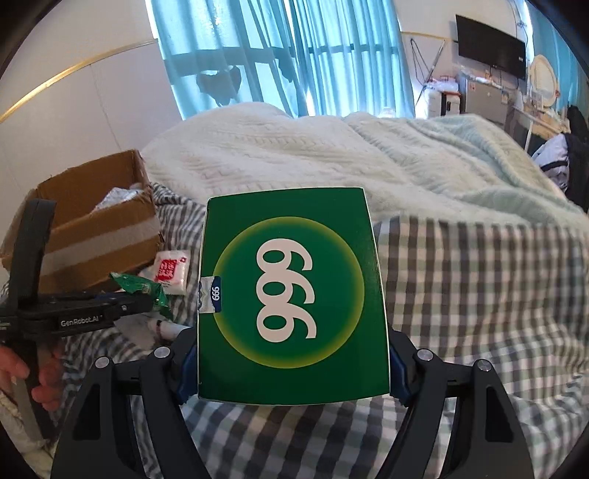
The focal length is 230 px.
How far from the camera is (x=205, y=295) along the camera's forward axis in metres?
0.084

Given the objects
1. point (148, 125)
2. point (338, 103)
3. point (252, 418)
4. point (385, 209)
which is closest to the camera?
point (252, 418)

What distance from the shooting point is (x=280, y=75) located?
1394 mm

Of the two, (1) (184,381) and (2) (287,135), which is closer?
(1) (184,381)

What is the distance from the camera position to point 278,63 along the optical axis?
133.8cm

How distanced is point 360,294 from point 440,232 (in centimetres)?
14.1

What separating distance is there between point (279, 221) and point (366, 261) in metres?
0.039

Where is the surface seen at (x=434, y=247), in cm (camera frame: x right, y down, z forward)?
(12.2, 0.0, 17.1)

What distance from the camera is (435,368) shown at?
60 millimetres

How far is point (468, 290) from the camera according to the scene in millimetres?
155

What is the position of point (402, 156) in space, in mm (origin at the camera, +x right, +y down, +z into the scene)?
(209, -176, 379)

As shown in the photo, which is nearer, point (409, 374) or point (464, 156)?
point (409, 374)

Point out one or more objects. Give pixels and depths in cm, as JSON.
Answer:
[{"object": "green box", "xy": [293, 299], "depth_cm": 8.2}]

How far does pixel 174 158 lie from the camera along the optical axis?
0.506 m

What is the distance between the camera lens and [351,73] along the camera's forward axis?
1.660 meters

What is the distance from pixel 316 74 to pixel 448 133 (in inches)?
79.12

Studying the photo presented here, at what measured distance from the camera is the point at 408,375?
6.2 centimetres

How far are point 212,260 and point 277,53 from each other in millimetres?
1920
